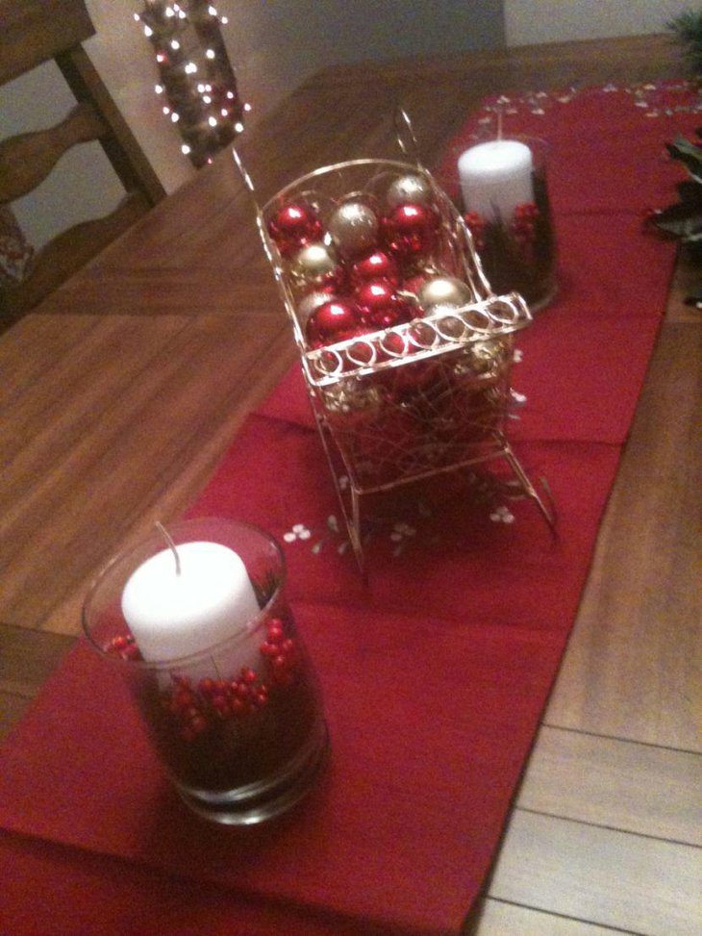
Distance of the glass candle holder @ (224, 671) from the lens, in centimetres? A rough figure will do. Around 78 centimetres.
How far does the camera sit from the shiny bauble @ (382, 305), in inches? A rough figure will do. Around 38 inches.
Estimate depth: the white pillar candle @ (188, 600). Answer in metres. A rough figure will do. Around 0.78 metres.
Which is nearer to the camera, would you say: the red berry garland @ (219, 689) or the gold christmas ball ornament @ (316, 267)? The red berry garland.
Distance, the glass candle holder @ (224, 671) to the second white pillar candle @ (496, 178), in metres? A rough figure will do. Around 0.55 metres.
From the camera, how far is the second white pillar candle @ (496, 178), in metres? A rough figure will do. Around 1.15 metres.
